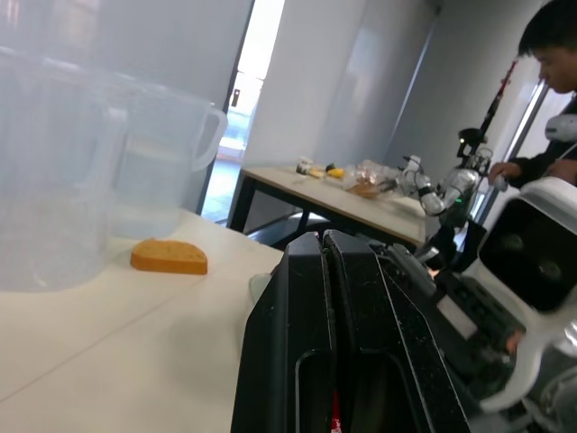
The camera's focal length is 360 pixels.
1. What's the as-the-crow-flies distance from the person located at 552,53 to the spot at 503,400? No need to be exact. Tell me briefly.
From the person located at 552,53 to the spot at 503,400 it is 108 cm.
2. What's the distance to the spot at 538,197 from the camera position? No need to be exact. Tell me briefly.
The spot at 538,197 lies at roughly 15 cm from the camera.
